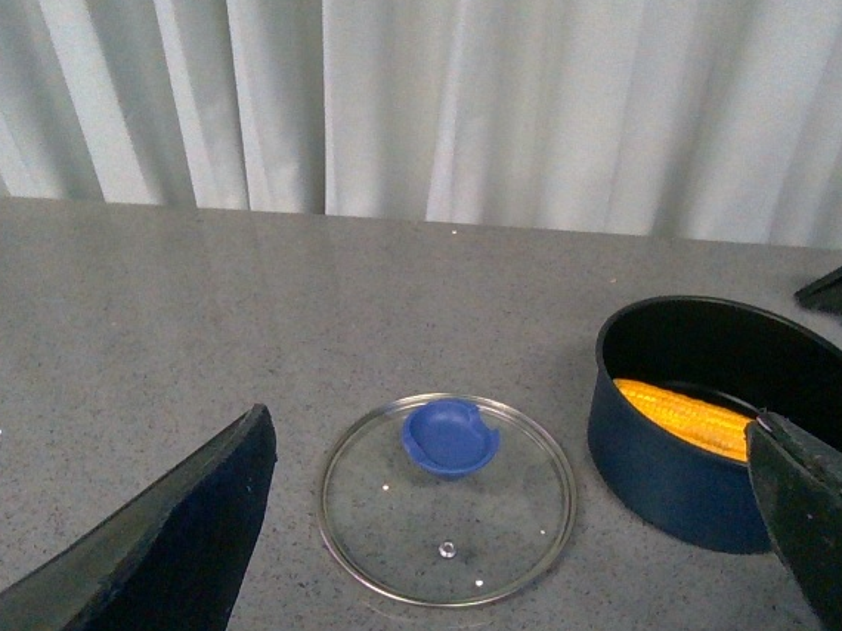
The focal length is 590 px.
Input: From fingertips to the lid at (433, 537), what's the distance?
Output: 28.3 centimetres
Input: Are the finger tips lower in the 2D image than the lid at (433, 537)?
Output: no
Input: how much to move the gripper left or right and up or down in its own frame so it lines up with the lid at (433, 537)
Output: left by 1.9 centimetres; down by 23.1 centimetres
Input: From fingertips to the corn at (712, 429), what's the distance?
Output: 32.8 centimetres
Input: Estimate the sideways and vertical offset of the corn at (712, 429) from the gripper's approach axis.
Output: right by 16.2 centimetres; down by 19.1 centimetres
